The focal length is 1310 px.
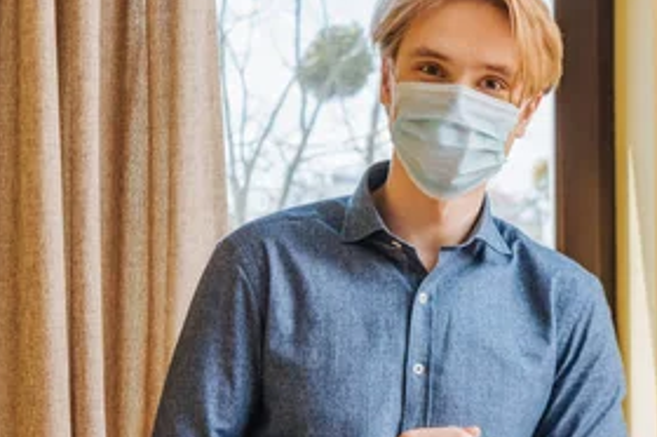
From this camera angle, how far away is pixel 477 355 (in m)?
1.27

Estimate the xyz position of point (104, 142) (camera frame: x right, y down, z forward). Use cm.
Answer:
(-33, -11, 192)

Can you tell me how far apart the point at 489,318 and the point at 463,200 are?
12 centimetres

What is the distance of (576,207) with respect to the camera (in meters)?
2.09

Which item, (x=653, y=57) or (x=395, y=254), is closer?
(x=395, y=254)

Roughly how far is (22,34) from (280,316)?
78 centimetres

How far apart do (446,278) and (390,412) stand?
0.47 feet

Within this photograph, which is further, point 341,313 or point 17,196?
point 17,196

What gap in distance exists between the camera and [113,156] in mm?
1916

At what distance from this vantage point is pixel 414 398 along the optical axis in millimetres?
1253

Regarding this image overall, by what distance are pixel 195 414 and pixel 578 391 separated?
383 mm

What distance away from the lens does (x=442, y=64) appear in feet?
4.17

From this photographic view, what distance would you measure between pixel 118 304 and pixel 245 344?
0.69 meters

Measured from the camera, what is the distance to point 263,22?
2.14 m

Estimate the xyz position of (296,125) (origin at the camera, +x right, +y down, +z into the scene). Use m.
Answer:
(-0.05, -0.15, 2.14)

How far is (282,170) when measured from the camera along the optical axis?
2.14 meters

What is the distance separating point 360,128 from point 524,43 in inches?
35.2

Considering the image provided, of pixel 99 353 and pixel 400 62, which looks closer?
pixel 400 62

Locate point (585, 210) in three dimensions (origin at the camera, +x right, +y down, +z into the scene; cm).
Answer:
(41, -1, 209)

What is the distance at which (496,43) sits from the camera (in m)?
1.27

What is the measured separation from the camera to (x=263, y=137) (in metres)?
2.14
